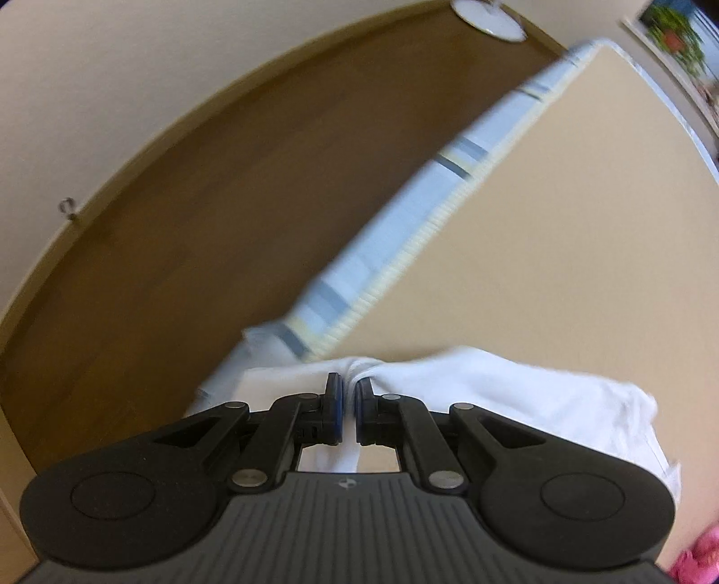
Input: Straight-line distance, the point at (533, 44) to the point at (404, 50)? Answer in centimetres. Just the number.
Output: 91.9
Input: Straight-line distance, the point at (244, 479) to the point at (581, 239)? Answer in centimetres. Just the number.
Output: 53.0
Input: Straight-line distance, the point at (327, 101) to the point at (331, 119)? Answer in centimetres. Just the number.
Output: 9.0
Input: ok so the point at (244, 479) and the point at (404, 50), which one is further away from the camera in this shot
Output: point at (404, 50)
